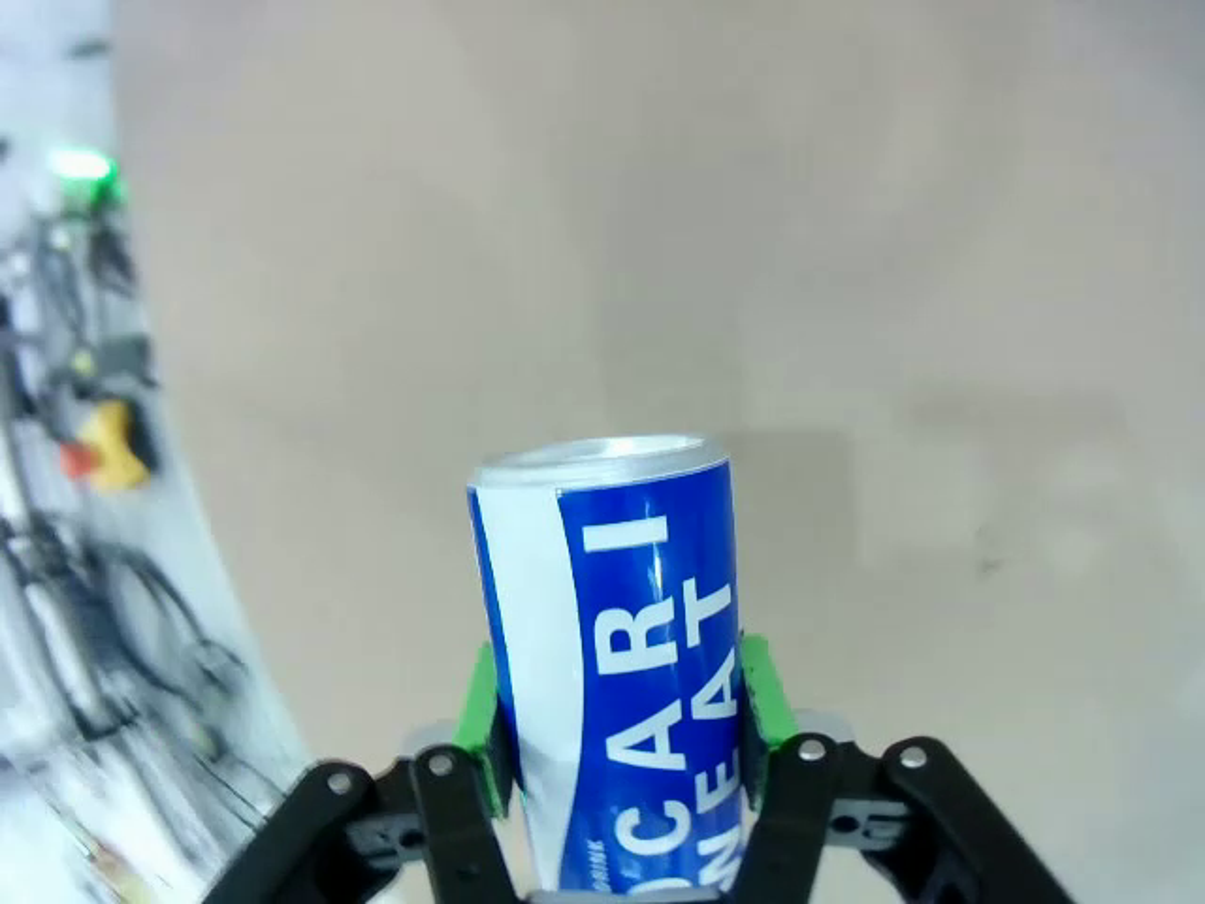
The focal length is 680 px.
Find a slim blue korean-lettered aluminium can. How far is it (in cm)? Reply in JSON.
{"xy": [605, 535], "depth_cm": 10.1}
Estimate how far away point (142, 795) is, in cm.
69.0
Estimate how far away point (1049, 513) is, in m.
0.203
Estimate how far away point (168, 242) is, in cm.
35.7
